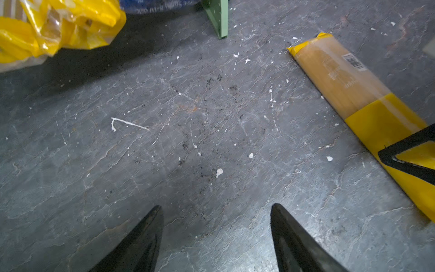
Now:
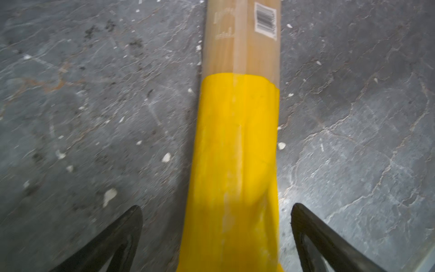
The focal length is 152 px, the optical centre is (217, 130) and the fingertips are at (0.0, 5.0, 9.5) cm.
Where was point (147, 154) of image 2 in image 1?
[240, 151]
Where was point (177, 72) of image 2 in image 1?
[257, 105]
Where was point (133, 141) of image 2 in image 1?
[232, 143]
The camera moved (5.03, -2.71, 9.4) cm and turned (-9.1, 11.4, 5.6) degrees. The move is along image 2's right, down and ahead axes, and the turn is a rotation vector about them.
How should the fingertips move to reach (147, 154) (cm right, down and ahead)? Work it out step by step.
Match in image 1: (240, 151)
Lens distortion: small
Without the rotation = (240, 151) rotated by (9.1, -11.4, -5.6) degrees = (210, 126)
Shift in x = 210 - 147 = 63 px
Pixels from centre = 210 - 217 = -7 px
Depth = (focal length × move right - pixels from centre × move ahead) / shift = (152 × 5.03 - (-7) × 9.4) / 63 = (764.56 - (-65.8)) / 63 = 830.36 / 63 = 13.2 cm
Right of the camera = (x - centre x) × depth / focal length = (147 - 217) × 13.2 / 152 = -6.1 cm
Down from the camera = (y - centre y) × depth / focal length = (154 - 130) × 13.2 / 152 = 2.1 cm
From the fingertips = (right, down, depth) - fingertips = (-6.1, 2.1, 13.2) - (0.0, 5.0, 9.5) = (-6.1, -2.9, 3.7) cm
Between the fingers? no
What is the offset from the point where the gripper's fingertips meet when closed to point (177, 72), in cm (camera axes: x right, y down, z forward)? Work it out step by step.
Match in image 1: (257, 105)
Lens distortion: small
Without the rotation = (257, 105) rotated by (9.1, -11.4, -5.6) degrees = (223, 78)
Shift in x = 223 - 177 = 46 px
Pixels from centre = 223 - 217 = 6 px
Depth = (focal length × move right - pixels from centre × move ahead) / shift = (152 × 5.03 - 6 × 9.4) / 46 = (764.56 - 56.4) / 46 = 708.16 / 46 = 15.4 cm
Right of the camera ≈ -4.0 cm
Down from the camera ≈ -5.4 cm
From the fingertips = (right, down, depth) - fingertips = (-4.0, -5.4, 15.4) - (0.0, 5.0, 9.5) = (-4.0, -10.4, 5.9) cm
Between the fingers? no
